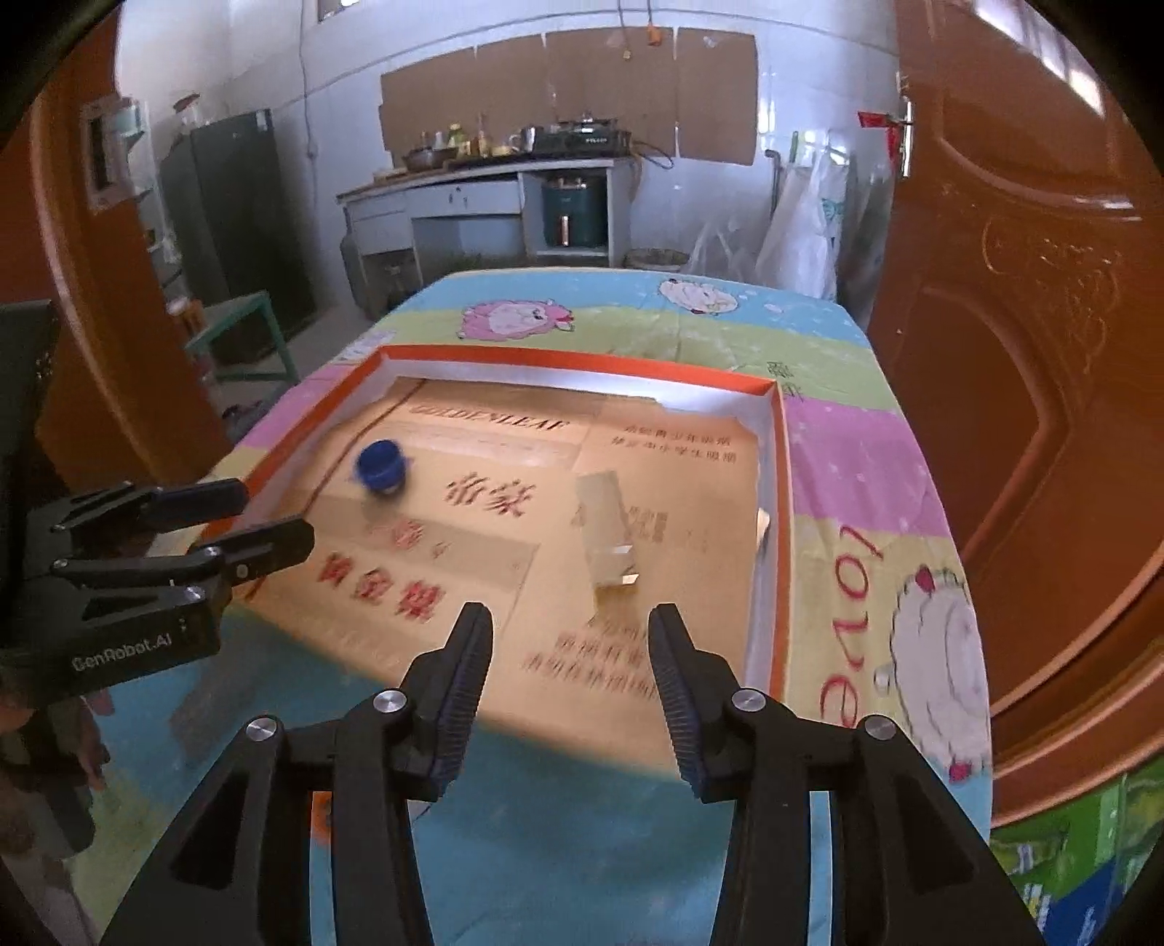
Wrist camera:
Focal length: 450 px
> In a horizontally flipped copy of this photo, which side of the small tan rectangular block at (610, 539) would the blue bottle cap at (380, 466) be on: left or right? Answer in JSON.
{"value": "right"}
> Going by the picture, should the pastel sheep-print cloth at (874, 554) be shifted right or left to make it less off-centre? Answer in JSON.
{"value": "left"}
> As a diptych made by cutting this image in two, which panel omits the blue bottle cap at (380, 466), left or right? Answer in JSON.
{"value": "right"}
